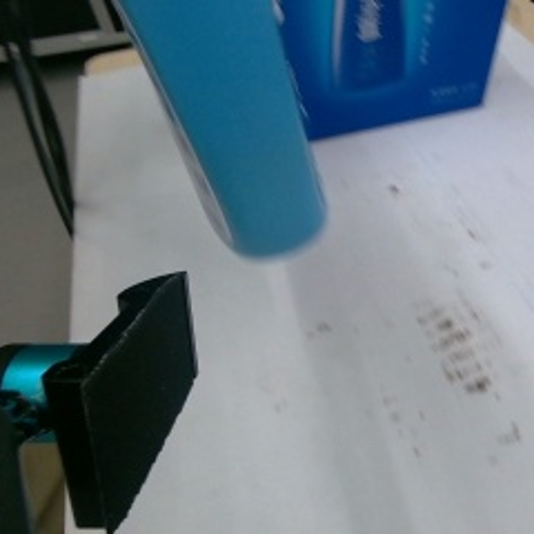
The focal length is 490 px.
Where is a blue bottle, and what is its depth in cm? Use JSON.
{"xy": [208, 41], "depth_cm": 12.7}
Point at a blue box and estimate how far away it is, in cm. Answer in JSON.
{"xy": [390, 58], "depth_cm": 40.8}
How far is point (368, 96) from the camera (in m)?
0.428
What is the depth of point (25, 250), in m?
1.353
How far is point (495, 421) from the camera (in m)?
0.274
